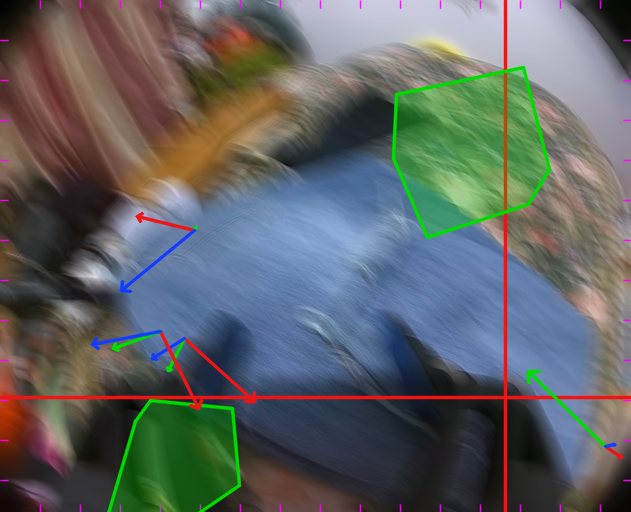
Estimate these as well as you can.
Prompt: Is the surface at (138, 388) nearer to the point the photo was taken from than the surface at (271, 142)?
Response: yes

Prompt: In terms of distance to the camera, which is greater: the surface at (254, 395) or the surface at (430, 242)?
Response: The surface at (430, 242) is further.

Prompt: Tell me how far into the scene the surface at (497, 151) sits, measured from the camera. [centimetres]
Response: Around 22 cm.

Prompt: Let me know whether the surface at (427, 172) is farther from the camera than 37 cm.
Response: no

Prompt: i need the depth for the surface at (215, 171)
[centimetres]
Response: It's about 49 cm away.

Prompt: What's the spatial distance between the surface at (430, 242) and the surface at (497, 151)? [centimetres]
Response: 21 cm

